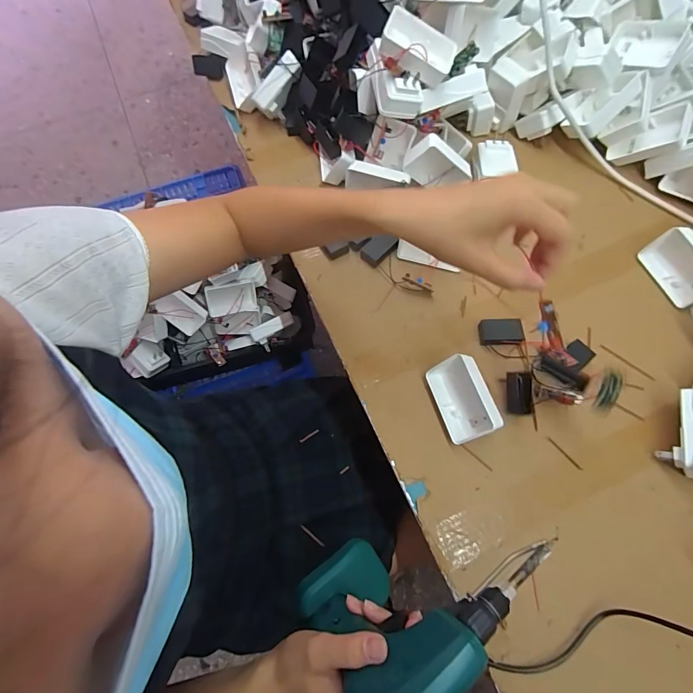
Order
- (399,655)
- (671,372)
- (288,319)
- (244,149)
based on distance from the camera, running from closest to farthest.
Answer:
(399,655) → (671,372) → (244,149) → (288,319)

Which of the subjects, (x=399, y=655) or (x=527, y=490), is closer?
(x=399, y=655)

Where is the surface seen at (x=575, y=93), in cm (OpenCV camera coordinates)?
(34.0, -37.7, 57.0)

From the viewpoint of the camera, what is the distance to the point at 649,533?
39.2cm

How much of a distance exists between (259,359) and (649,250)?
28.19 inches

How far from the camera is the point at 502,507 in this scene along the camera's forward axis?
1.330 ft

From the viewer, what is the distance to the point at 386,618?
1.000 feet

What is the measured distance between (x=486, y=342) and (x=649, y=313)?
0.717ft

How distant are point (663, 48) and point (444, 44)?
0.339 meters

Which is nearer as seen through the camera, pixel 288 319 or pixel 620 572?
pixel 620 572

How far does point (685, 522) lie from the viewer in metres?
0.395

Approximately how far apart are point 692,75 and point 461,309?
52.3cm

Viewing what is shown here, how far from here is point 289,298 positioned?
758 mm

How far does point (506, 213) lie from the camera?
0.272 meters

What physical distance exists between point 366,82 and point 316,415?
460mm

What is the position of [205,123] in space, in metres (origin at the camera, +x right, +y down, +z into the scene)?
(-0.623, -0.983, 1.664)

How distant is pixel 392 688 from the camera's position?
0.232 m

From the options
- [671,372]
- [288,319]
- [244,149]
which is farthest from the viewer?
[288,319]

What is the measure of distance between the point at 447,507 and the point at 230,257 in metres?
0.357

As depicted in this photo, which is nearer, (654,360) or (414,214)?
(414,214)

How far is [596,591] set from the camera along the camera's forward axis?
1.219 ft

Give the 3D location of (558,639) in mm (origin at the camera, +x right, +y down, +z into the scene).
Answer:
(201, 279, 354)

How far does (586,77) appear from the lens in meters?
0.535
